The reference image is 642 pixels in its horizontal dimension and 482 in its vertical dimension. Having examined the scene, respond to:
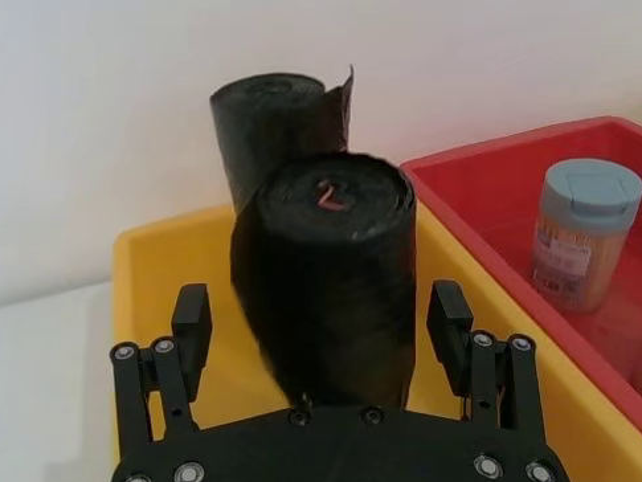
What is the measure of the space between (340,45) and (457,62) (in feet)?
0.32

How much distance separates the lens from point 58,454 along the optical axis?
0.28 meters

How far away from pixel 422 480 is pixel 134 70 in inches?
11.54

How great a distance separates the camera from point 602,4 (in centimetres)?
40.6

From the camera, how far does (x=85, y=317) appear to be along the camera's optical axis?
1.181 ft

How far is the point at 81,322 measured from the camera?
0.35m

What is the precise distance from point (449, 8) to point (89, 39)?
23.9cm

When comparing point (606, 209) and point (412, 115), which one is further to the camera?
point (412, 115)

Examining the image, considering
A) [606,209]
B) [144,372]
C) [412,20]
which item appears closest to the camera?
[144,372]

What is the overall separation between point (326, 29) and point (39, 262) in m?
0.26

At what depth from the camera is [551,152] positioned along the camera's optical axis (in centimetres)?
41.1

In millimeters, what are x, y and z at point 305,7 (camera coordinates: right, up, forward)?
(-10, 149, 333)

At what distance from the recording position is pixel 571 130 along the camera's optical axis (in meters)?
0.41

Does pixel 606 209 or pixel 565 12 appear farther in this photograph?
pixel 565 12

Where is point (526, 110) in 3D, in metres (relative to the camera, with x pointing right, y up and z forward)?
(0.170, 0.108, 0.434)

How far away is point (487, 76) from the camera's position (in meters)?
0.41

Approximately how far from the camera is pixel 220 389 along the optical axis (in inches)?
12.40
